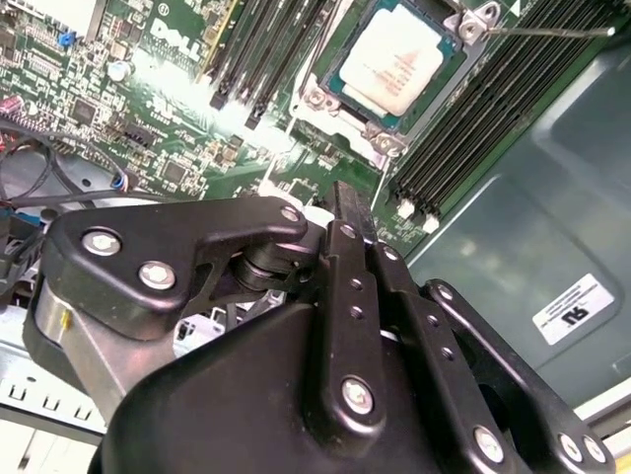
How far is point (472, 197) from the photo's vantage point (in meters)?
0.245

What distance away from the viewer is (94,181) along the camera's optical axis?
257 mm

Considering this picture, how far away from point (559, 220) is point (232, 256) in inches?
6.26

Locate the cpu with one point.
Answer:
(395, 59)

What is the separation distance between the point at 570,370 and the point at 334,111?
6.40 inches

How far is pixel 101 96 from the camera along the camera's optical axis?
216mm

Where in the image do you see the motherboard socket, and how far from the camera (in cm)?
(326,94), 21.4 cm

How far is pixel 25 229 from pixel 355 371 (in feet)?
0.692

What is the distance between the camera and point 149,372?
6.6 centimetres

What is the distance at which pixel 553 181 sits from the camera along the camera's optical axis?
19.6cm

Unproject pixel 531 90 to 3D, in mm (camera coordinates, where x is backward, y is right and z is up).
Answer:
(-213, 120, 79)

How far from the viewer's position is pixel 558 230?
0.180 meters

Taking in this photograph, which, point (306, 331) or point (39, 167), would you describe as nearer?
point (306, 331)

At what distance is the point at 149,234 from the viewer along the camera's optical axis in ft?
0.258

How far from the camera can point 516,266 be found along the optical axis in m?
0.192

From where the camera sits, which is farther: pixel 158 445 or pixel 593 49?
pixel 593 49

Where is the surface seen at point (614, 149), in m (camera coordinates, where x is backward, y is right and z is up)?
(-0.175, 0.136, 0.039)

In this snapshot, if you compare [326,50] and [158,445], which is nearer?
[158,445]
